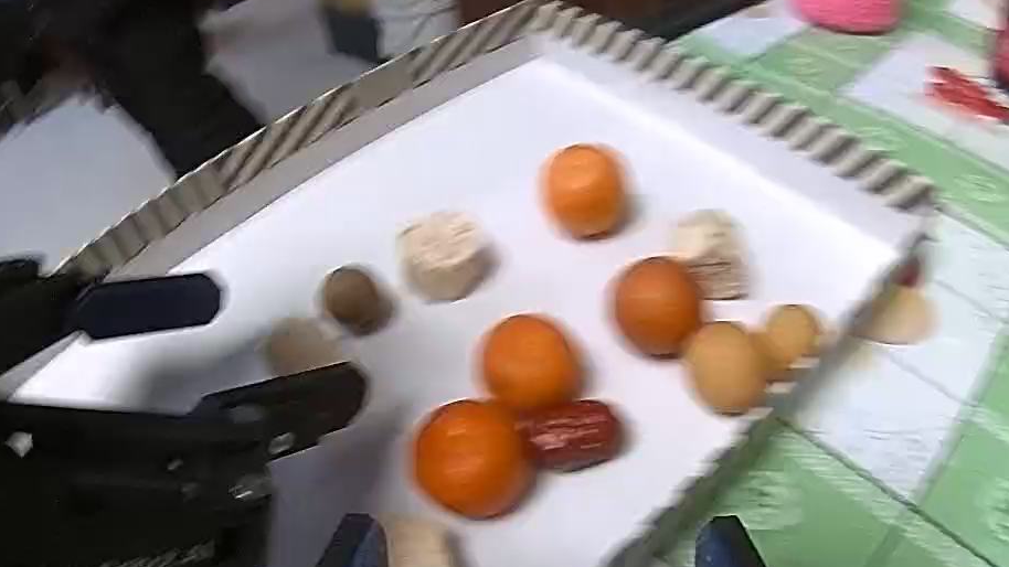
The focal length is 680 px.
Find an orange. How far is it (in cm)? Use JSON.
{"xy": [473, 462], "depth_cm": 17.3}
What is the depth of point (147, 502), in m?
0.104
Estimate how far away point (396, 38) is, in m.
1.760
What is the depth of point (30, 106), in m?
2.692
